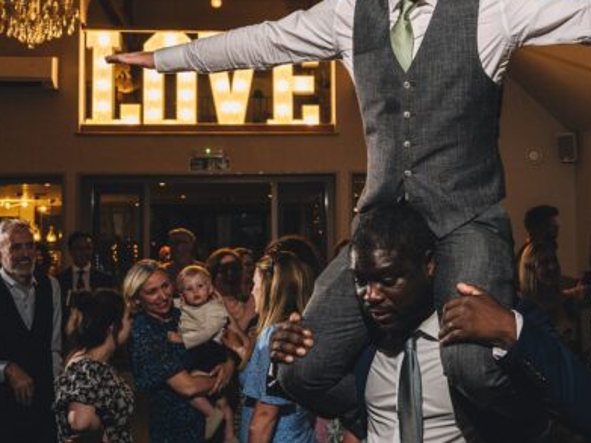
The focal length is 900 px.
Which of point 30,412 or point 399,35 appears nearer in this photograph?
point 399,35

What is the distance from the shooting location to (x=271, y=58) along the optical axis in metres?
1.91

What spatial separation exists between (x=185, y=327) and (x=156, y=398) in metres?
0.59

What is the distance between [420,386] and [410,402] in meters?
0.04

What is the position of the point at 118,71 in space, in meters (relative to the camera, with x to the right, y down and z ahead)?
(-2.01, -1.70, 10.18)

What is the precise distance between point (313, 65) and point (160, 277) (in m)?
7.37

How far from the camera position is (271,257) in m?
3.34

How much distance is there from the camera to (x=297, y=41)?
6.11ft

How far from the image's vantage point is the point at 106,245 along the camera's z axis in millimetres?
10596

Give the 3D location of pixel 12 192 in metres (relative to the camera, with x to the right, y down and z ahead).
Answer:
(-3.27, -0.33, 10.43)

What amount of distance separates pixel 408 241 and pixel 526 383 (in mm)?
289

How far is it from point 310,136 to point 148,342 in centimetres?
724

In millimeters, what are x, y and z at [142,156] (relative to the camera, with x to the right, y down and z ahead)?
(-1736, -741, 10244)

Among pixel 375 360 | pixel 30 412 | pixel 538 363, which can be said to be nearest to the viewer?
pixel 538 363

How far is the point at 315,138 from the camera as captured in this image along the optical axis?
1046 cm

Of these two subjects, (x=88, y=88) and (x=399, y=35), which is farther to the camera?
(x=88, y=88)

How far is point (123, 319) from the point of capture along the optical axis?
3.44 m

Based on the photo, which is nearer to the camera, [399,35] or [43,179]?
[399,35]

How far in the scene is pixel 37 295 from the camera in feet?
12.7

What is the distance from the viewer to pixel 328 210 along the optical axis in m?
10.6

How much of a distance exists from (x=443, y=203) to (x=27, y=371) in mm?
2641

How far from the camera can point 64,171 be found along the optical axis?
10134 mm

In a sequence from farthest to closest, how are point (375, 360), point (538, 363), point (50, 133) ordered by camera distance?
point (50, 133), point (375, 360), point (538, 363)
